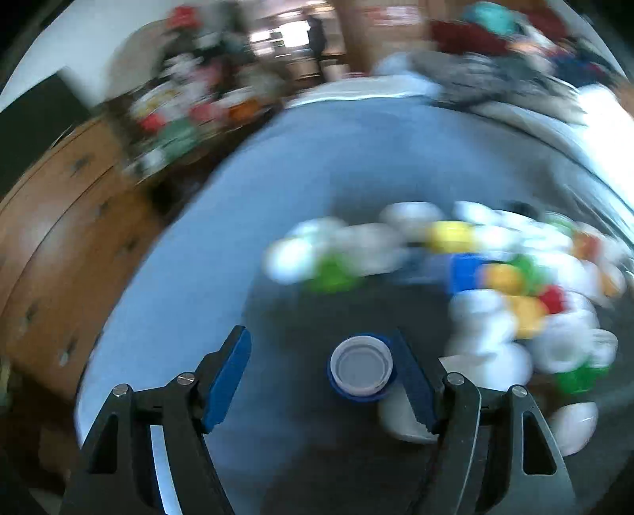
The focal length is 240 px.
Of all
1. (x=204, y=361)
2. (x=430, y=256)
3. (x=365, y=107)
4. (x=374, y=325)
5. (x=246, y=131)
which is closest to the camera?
(x=204, y=361)

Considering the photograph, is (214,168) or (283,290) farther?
(214,168)

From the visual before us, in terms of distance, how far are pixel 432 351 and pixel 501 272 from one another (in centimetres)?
7.8

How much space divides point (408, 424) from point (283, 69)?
3.10m

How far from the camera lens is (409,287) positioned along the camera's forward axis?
6.38 inches

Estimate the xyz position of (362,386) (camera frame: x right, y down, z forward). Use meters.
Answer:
(0.023, 0.060, 0.111)

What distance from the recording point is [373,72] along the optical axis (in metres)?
1.15

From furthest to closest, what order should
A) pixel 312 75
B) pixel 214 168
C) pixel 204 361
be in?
pixel 312 75, pixel 214 168, pixel 204 361

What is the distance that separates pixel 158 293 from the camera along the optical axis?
0.687 ft

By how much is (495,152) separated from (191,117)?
1.31 m

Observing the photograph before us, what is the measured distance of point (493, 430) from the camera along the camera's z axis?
2.05 inches

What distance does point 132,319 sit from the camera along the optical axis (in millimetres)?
192

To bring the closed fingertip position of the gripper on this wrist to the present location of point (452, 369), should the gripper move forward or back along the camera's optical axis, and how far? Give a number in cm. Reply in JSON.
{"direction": "back", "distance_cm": 3.4}

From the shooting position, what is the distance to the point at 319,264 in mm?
175

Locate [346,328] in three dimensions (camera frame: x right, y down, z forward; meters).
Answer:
(0.019, 0.038, 0.151)

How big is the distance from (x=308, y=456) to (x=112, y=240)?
900 mm

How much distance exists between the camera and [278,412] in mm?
120

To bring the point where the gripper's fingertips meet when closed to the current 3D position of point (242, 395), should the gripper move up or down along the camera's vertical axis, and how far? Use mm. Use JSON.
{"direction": "down", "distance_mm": 44}

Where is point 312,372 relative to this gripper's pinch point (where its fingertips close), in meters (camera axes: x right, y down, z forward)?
(-0.003, 0.027, 0.004)

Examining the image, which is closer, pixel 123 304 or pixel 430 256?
pixel 430 256

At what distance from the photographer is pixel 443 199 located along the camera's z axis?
22.3 cm

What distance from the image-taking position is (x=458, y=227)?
174mm

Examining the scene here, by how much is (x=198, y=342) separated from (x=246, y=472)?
10.2 centimetres

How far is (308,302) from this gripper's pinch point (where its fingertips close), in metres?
0.04

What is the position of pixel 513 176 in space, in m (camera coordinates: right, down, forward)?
(0.283, -0.133, 0.246)

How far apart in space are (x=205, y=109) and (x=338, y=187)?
1226 mm

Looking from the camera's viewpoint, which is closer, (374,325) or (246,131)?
(374,325)
